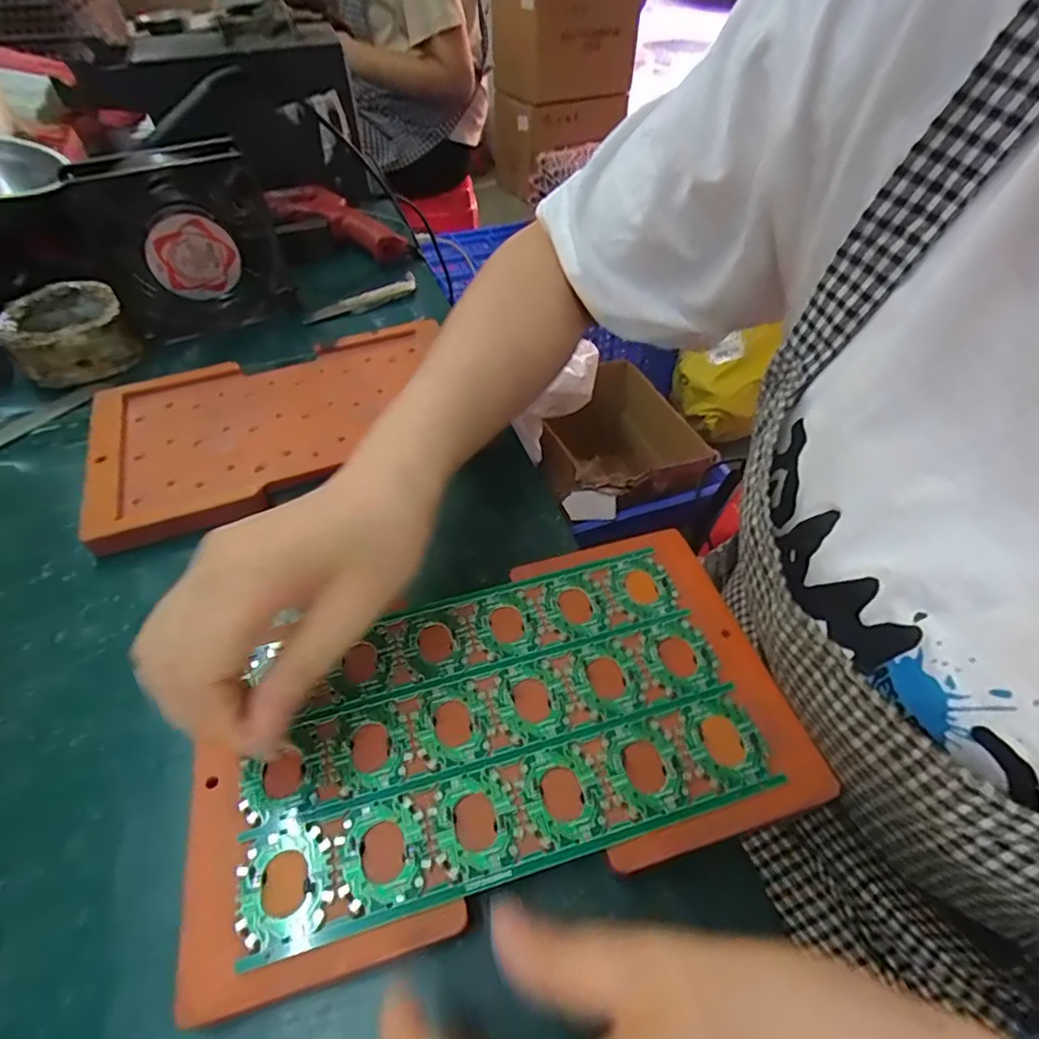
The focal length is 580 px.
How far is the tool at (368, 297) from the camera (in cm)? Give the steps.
Edge pixels: (305, 324), (415, 279)
Physical size across the view ~ 10.3 cm
Apparent size = sqrt((415 - 305)**2 + (324 - 279)**2) = 119 px
Distance = focal length * physical size / apparent size = 580 * 10.3 / 119 = 50.2 cm
